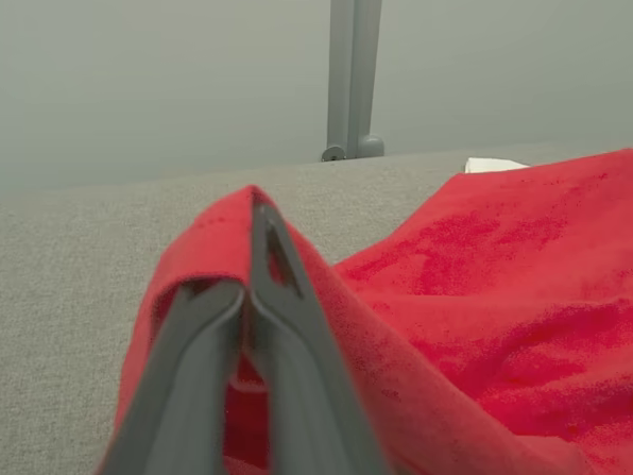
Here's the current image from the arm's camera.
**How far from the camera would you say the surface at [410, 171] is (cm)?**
about 44.0 cm

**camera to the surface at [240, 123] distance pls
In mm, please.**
about 711 mm

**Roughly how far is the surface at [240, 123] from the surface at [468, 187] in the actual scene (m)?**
about 0.441 m

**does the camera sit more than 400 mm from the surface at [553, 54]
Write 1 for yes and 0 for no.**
1

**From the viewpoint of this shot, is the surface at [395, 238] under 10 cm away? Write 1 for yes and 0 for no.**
0

